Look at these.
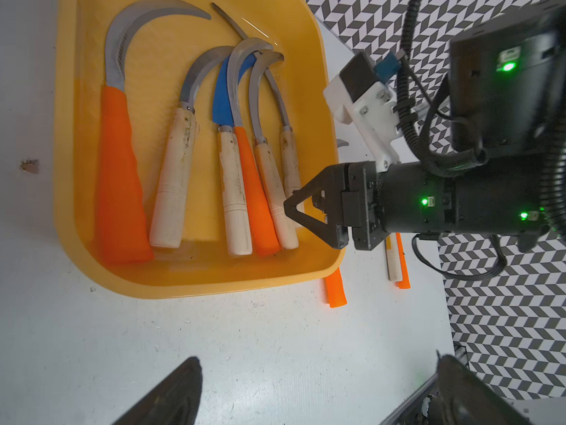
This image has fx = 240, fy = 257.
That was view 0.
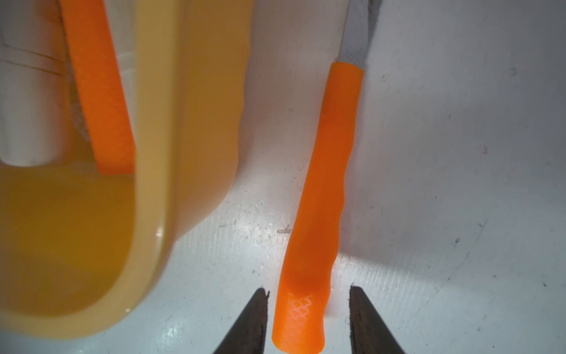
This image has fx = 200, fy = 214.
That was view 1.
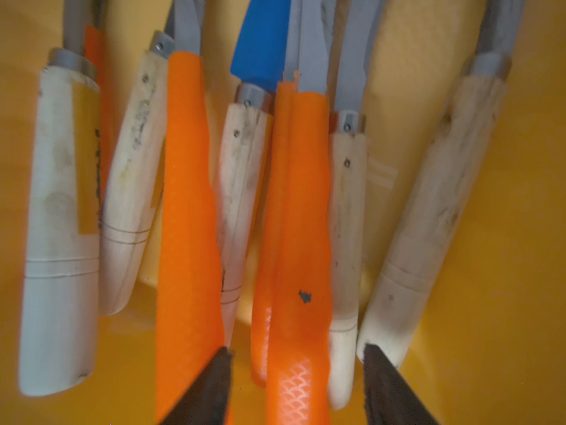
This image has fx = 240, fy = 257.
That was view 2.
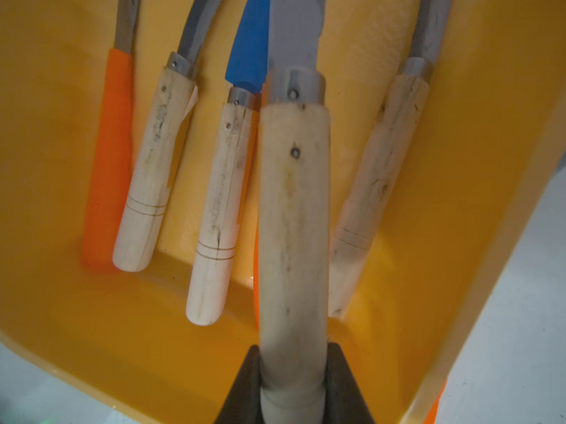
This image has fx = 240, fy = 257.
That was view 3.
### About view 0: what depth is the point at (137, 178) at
22.1 centimetres

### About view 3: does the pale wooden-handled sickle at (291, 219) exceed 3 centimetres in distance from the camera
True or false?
true

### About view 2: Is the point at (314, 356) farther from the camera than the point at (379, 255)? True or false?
false

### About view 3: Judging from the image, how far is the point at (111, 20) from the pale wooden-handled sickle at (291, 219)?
18.1 centimetres

